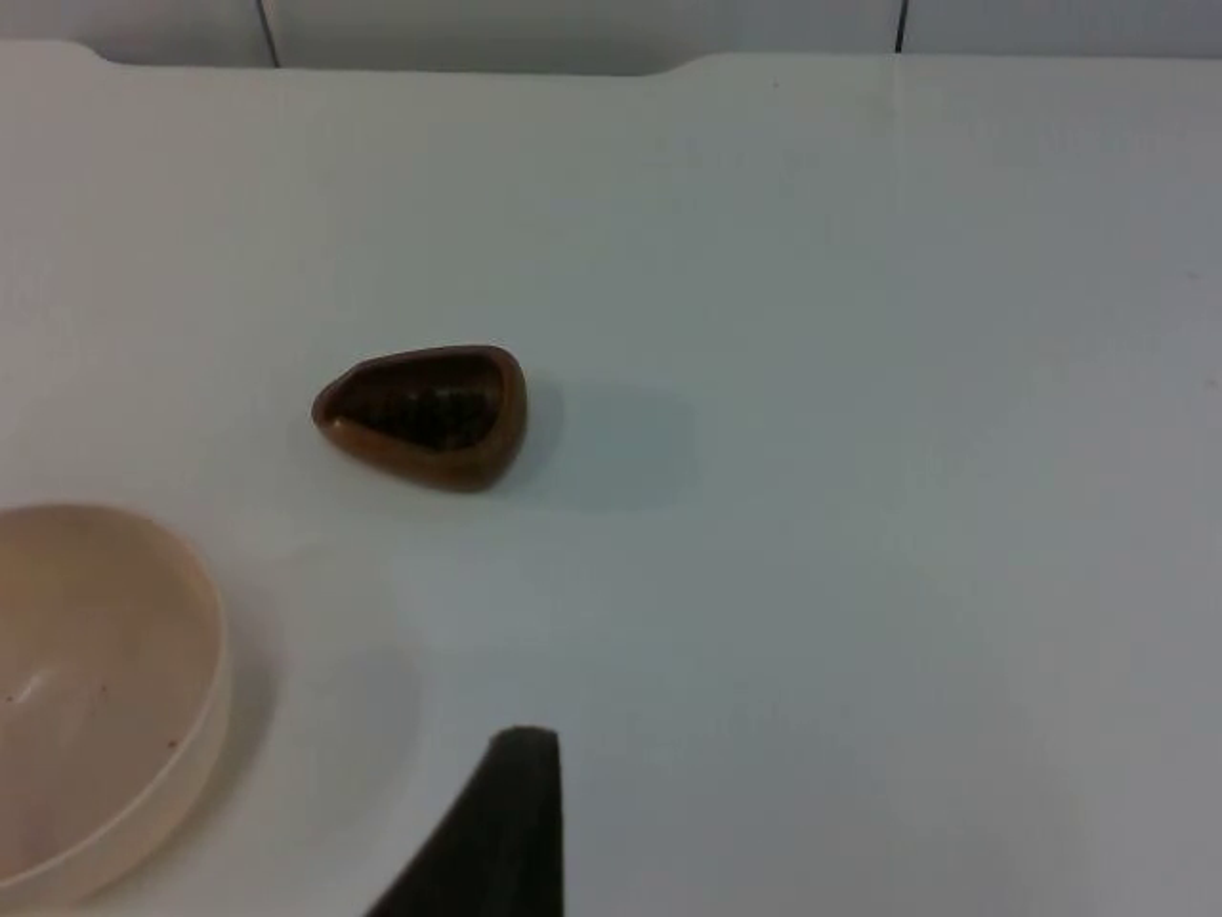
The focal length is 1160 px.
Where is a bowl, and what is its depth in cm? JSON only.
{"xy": [96, 688], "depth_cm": 44.7}
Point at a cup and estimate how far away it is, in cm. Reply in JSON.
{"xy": [424, 413], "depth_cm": 51.8}
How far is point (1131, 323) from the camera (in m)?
0.558
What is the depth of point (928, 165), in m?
0.647
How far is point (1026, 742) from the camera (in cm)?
42.1
